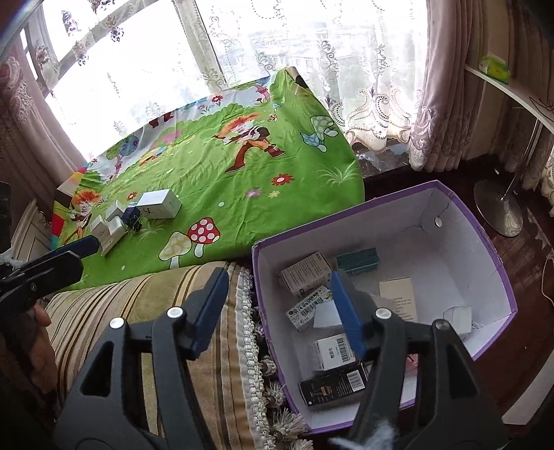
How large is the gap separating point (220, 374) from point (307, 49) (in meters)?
0.87

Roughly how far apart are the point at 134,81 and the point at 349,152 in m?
0.79

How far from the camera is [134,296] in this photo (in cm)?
19.0

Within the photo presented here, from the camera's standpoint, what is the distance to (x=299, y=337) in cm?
27.5

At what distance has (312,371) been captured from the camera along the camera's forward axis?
0.24 meters

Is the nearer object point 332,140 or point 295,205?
point 295,205

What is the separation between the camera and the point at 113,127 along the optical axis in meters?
0.61

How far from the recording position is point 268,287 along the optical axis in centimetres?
26.8

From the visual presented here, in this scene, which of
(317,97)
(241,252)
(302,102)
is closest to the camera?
(241,252)

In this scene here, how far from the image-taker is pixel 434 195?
277mm

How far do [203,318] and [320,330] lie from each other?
9.97 inches

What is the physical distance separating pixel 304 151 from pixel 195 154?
28.1 centimetres

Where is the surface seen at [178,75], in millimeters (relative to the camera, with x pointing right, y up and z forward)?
(-388, 527, 611)

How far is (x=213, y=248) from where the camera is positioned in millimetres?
290

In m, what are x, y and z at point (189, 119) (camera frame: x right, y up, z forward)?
(-0.312, 0.327, 0.635)

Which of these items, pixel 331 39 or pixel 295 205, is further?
pixel 331 39

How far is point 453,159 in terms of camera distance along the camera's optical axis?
0.83 m

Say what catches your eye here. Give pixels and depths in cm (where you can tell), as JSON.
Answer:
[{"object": "white shelf", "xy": [502, 86]}, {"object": "black DORMI box", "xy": [333, 386], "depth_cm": 19.0}, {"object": "purple box", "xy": [380, 225], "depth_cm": 31.2}]
